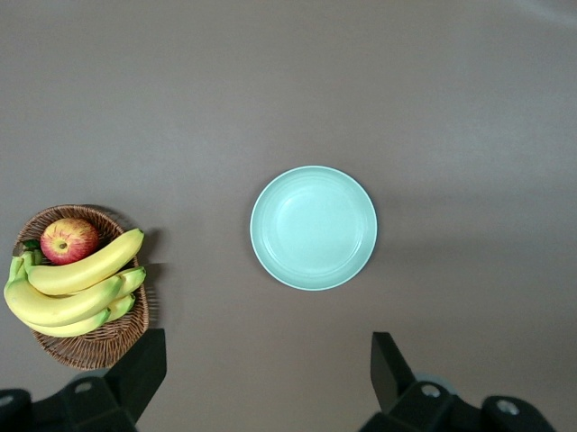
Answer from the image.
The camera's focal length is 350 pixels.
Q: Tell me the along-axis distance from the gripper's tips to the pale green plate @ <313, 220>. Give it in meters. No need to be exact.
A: That'd be 0.41 m.
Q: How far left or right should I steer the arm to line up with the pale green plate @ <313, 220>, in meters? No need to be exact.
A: Just about 0.05 m to the right.
